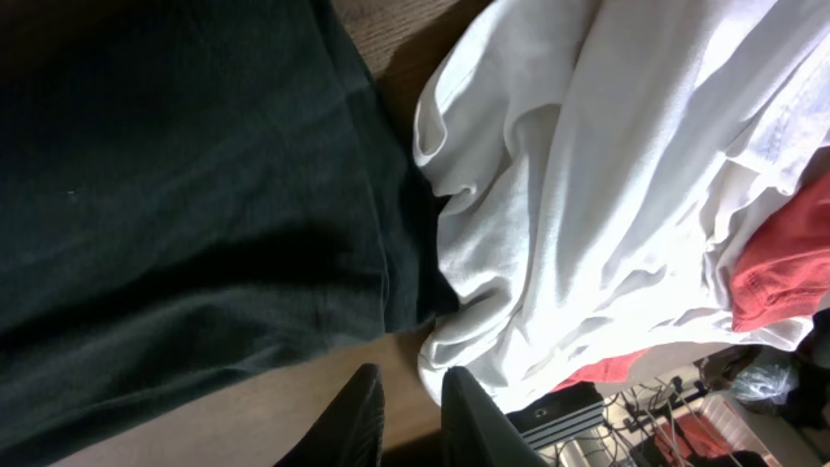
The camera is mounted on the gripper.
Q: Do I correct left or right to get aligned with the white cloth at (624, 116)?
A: Going by the photo, right.
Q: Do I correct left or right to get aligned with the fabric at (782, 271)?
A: Going by the photo, right.
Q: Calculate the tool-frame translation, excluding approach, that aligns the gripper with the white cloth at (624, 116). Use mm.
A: The gripper should go 60mm to the right and 52mm up.
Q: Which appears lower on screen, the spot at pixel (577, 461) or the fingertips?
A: In the photo, the spot at pixel (577, 461) appears lower than the fingertips.
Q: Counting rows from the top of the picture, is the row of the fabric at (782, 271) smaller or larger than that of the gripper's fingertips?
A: The row number is smaller for the fabric at (782, 271).
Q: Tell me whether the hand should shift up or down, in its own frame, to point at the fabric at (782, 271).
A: To aim directly at the fabric at (782, 271), the end effector must shift, in its own frame, down.
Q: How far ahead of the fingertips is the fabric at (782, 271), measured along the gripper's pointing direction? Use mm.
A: About 137mm.
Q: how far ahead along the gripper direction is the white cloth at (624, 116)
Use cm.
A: 5.1cm from the fingertips.
